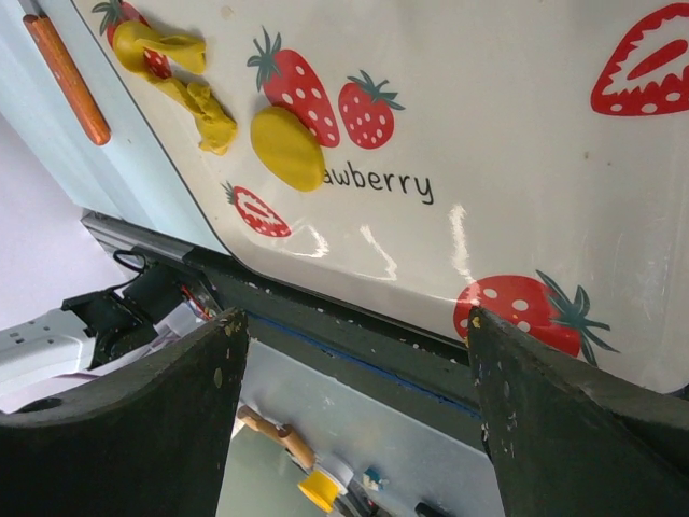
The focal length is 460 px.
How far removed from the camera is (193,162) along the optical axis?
0.362 metres

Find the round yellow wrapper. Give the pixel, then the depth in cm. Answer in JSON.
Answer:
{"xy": [287, 149], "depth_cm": 26.7}

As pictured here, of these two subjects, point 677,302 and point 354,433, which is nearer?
point 677,302

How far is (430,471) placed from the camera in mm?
511

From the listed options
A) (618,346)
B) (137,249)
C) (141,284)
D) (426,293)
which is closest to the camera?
(618,346)

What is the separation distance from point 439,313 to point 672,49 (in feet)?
0.627

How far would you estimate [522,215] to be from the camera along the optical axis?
198 millimetres

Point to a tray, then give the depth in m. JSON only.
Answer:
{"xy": [587, 162], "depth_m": 0.163}

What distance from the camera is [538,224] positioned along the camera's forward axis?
7.69 inches

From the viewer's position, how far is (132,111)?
389mm

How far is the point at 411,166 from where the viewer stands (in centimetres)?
22.2

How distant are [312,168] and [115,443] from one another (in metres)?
0.214

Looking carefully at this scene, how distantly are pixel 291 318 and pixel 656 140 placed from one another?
376 mm

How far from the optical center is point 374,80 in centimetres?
20.2

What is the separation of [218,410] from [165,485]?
3.1 centimetres

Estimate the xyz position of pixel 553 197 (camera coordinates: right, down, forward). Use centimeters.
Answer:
(8.3, -2.4, 18.2)

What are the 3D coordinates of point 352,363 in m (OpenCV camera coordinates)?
(0.008, 0.099, 0.437)

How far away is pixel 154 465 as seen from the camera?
82mm

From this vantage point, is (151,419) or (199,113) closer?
(151,419)
